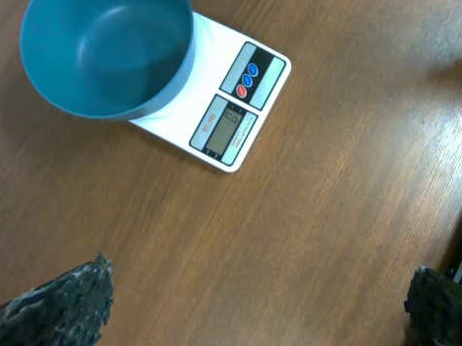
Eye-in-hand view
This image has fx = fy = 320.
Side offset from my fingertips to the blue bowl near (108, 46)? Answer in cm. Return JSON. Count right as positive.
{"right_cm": -17.9}
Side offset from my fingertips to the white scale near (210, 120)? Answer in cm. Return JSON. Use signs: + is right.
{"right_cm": -6.2}
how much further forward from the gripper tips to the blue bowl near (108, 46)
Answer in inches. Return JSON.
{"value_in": 12.4}
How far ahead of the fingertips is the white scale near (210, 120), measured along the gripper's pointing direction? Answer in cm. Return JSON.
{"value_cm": 28.2}
